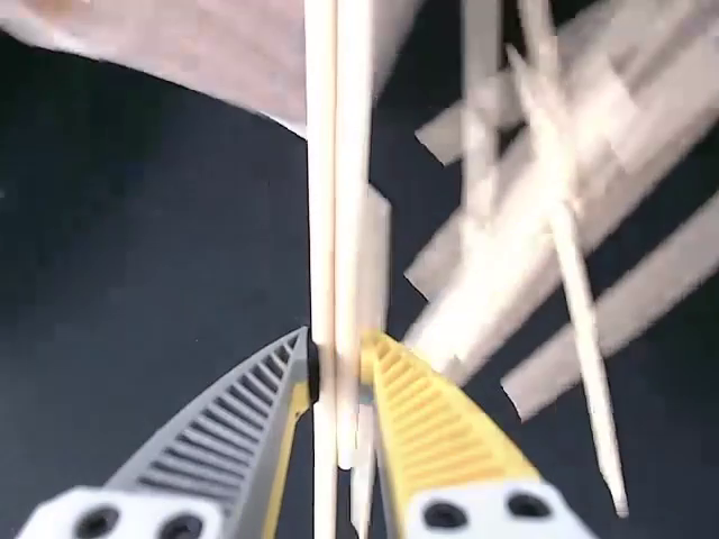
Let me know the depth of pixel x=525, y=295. approx. 10.6in
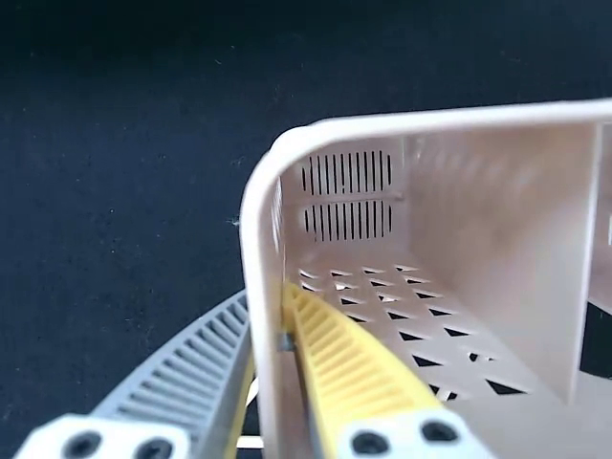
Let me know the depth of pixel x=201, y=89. approx. 11.4in
